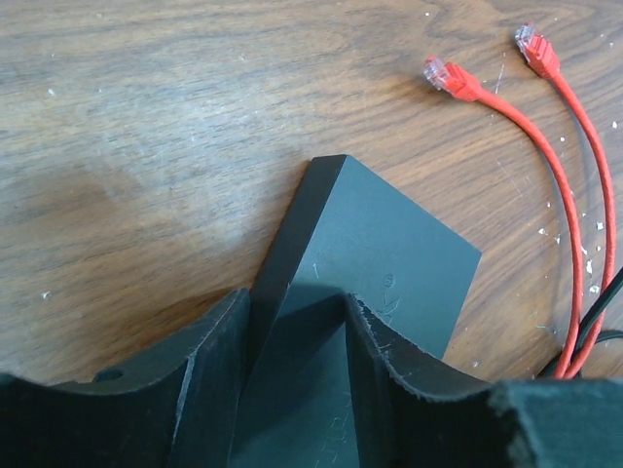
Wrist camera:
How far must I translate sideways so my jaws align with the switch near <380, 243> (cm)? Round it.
right 3 cm
